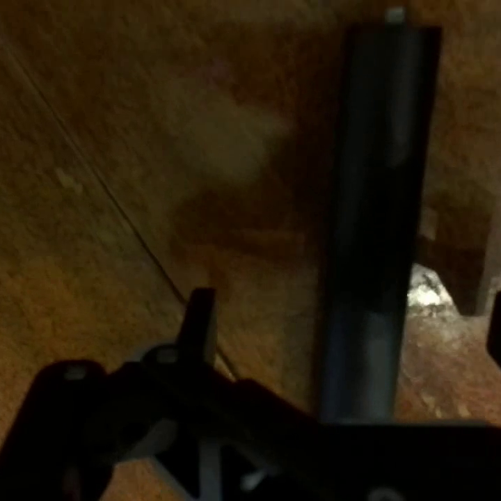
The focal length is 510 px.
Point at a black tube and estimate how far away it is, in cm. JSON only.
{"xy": [392, 49], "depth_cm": 13.0}
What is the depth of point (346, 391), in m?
0.17
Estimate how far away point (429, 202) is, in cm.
15.9
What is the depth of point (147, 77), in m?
0.15
